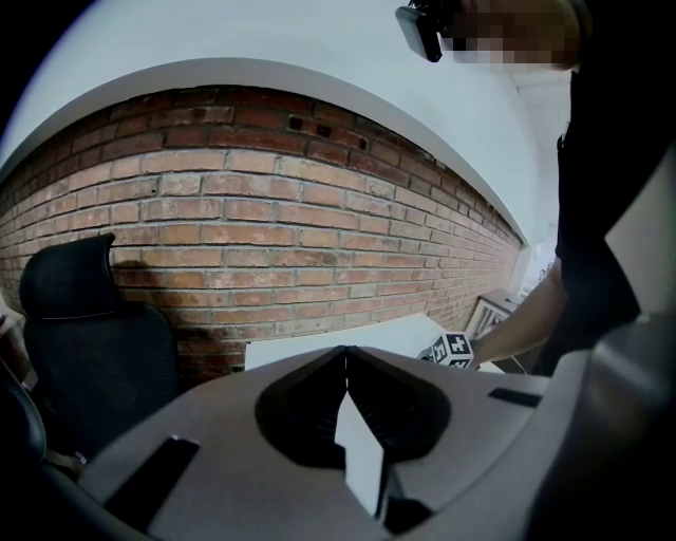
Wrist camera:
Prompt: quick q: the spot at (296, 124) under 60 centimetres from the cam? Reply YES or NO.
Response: YES

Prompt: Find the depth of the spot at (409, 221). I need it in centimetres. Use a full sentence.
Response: Measured from the camera, the spot at (409, 221) is 55.5 centimetres away.

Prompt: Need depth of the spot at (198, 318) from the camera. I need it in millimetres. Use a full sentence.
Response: Relative to the camera, the spot at (198, 318) sits at a depth of 368 millimetres.

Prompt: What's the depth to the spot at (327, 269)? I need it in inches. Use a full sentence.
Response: The z-distance from the camera to the spot at (327, 269) is 19.2 inches.

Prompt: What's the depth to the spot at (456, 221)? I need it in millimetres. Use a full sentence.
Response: Looking through the camera, the spot at (456, 221) is about 678 millimetres away.

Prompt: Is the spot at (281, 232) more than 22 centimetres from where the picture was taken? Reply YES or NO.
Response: YES

